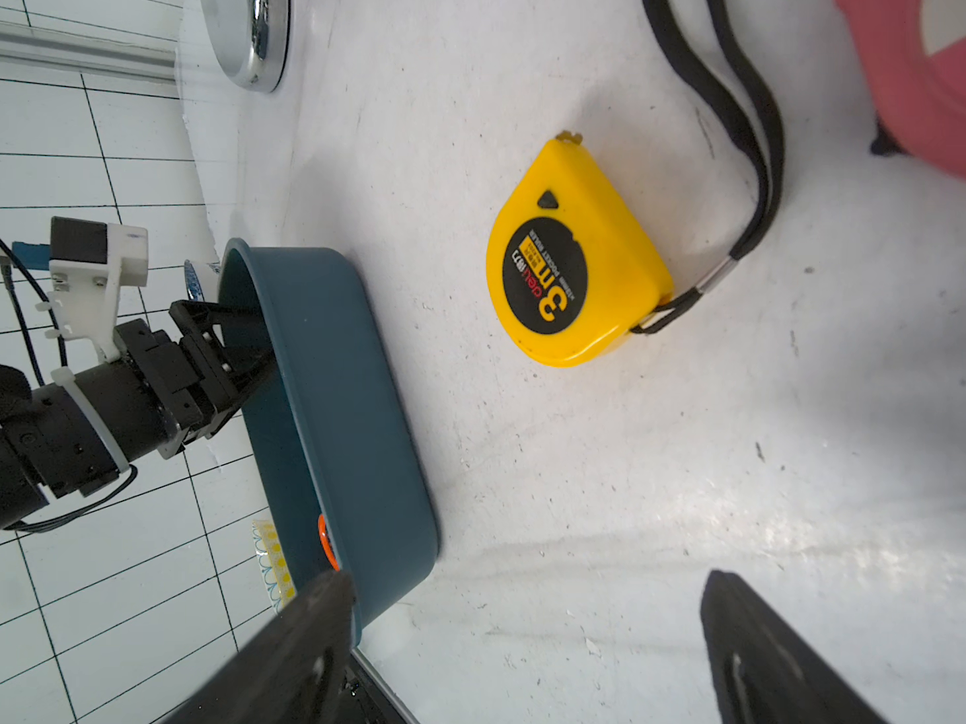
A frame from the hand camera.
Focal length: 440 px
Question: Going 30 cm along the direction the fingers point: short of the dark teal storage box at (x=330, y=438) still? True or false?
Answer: False

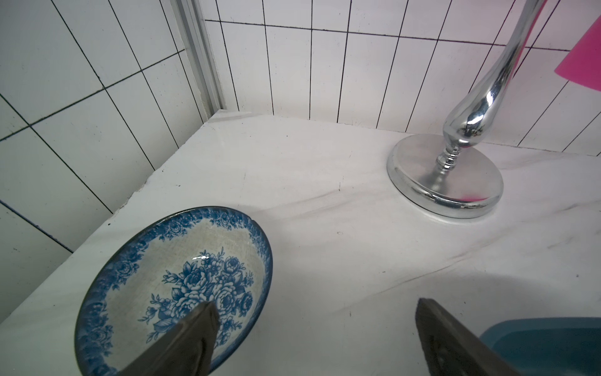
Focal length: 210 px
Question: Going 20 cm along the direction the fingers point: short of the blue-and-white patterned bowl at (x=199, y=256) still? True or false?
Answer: False

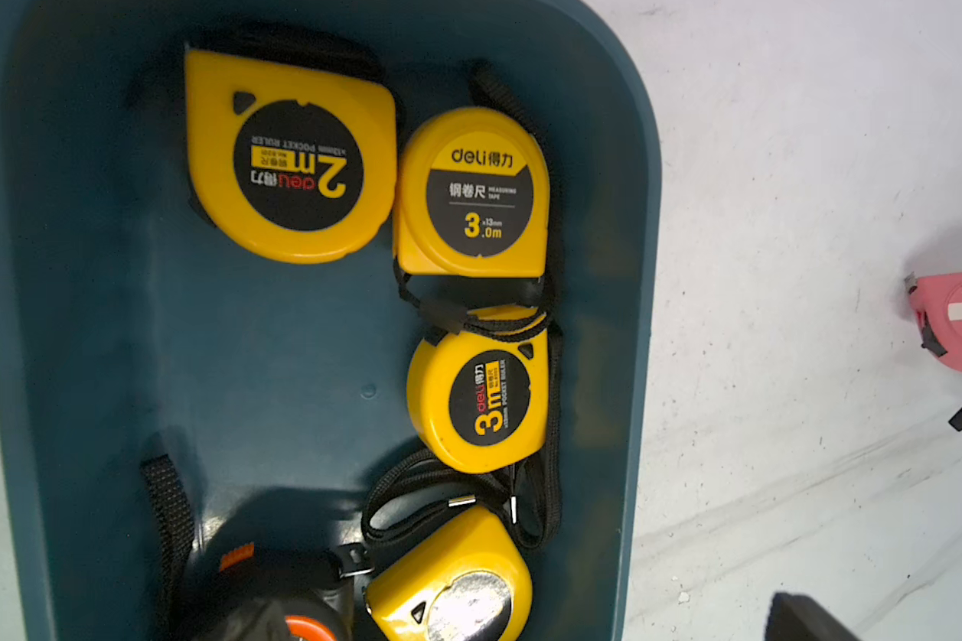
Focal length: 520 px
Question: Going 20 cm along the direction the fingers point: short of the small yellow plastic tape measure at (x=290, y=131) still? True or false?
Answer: False

